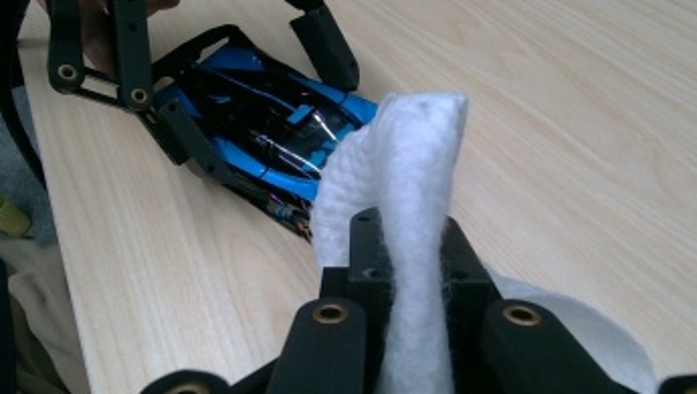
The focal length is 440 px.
(1) Which is the more distant of the surface at (146, 49) and the surface at (182, 225)?
Solution: the surface at (182, 225)
(2) Judging from the image, how far is the surface at (146, 49) from the surface at (188, 128)? Roughly is fine.
Solution: 3 cm
(3) What's the distance between the surface at (182, 302) and the surface at (427, 134)? Roughly is fine.
Solution: 13 cm
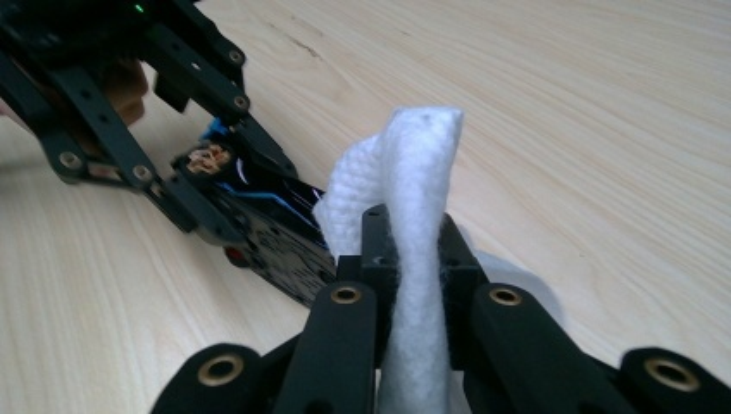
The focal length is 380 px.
(4) Which is the more distant of the surface at (364, 213) and the surface at (290, 316)?
Solution: the surface at (290, 316)
(5) Judging from the image, how far is the surface at (547, 85) from the surface at (290, 316)? Roughly is fine.
Solution: 24 cm
(6) What's the distance between the surface at (364, 213) and the surface at (609, 228)? Roughly is fine.
Solution: 16 cm
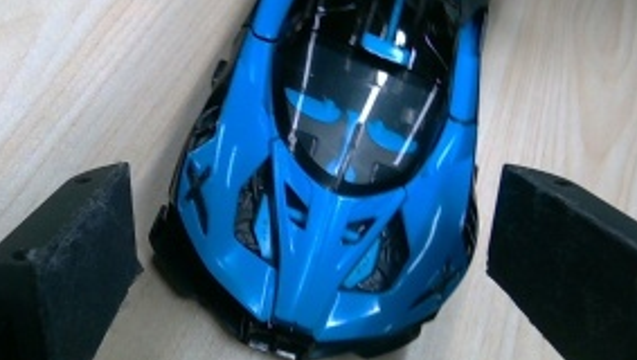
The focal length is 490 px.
(7) Which is the more distant of the surface at (199, 5) and the surface at (343, 338)?
Solution: the surface at (199, 5)
(8) Judging from the image, how far is the surface at (435, 178) from the surface at (449, 338)? Roughly is fine.
Solution: 5 cm
(9) What's the distance between the surface at (329, 73) and the surface at (343, 338)? Roughly is fine.
Solution: 5 cm
